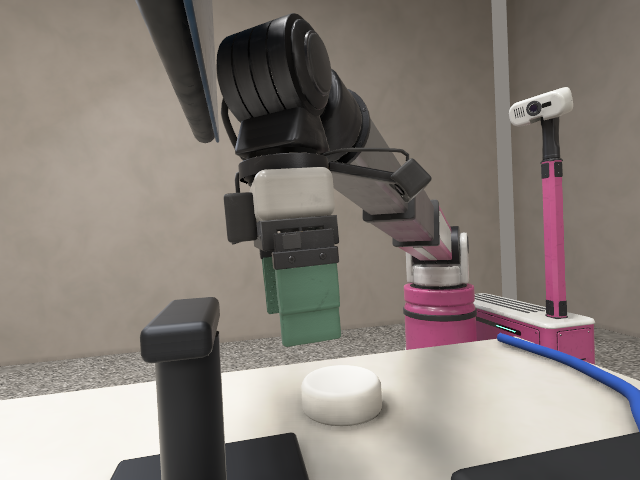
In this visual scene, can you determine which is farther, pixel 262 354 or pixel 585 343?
pixel 262 354

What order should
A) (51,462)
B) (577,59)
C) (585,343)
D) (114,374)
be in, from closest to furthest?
(51,462) → (585,343) → (114,374) → (577,59)

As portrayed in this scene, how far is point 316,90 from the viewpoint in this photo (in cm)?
26.7

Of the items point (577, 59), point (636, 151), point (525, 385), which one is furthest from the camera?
point (577, 59)

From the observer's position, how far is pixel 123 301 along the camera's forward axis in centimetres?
322.8

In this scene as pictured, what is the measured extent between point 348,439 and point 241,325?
3196mm

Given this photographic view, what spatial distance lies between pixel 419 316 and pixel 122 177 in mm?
3019

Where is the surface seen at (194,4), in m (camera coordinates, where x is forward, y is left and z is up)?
(0.218, 0.075, 0.140)

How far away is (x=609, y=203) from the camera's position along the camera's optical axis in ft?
10.441

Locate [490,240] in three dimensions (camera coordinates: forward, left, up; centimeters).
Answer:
(402.7, -186.9, -0.5)

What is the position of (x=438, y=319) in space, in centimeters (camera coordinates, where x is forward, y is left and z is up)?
(109.9, -35.4, -23.8)

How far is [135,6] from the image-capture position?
3.229m

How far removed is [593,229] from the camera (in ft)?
10.949

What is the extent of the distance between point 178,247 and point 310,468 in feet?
10.598

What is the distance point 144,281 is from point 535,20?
15.399 ft

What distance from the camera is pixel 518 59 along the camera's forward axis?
410.1 cm

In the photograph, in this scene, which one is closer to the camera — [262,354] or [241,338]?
[262,354]

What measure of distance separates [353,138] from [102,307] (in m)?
3.500

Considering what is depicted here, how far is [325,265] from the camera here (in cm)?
23.4

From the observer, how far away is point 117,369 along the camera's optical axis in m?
2.832

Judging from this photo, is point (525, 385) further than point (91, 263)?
No

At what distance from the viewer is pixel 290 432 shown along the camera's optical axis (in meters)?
0.404

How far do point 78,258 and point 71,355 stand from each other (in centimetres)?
83.1
